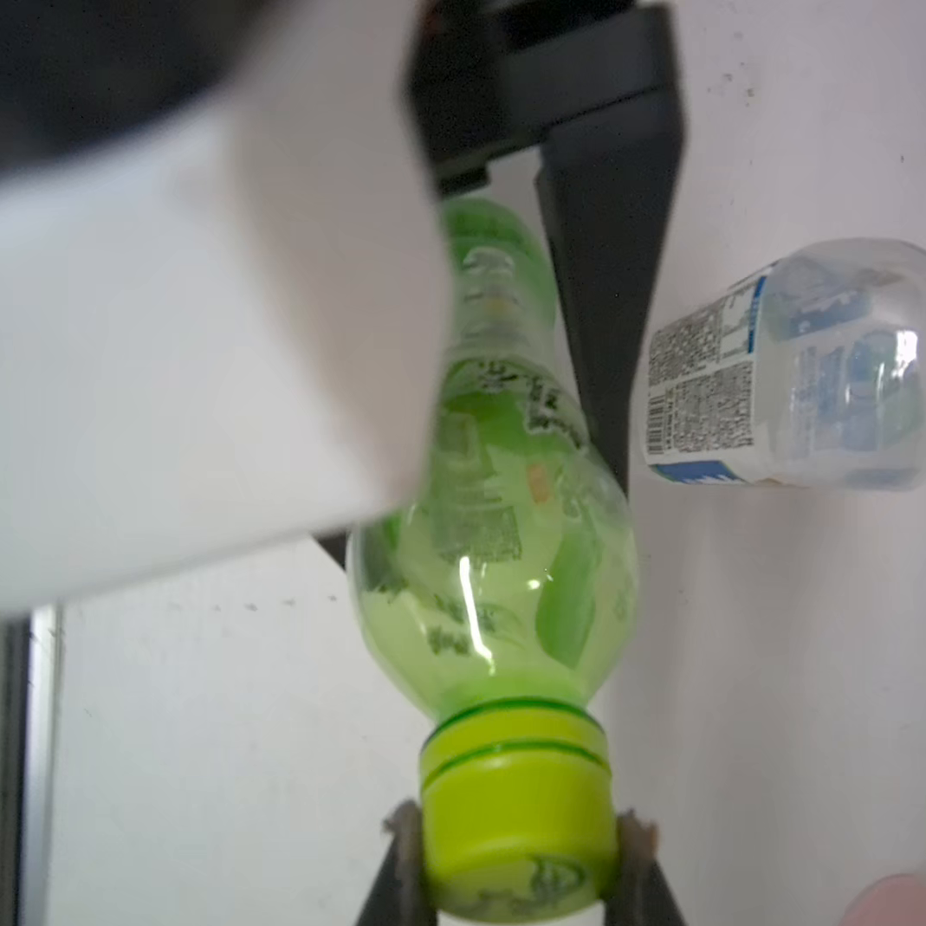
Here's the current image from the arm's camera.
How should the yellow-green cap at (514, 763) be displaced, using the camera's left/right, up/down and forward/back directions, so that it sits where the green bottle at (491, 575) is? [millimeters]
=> 4 millimetres to the left, then 24 millimetres up, then 12 millimetres forward
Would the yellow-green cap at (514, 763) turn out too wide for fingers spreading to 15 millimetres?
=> Yes
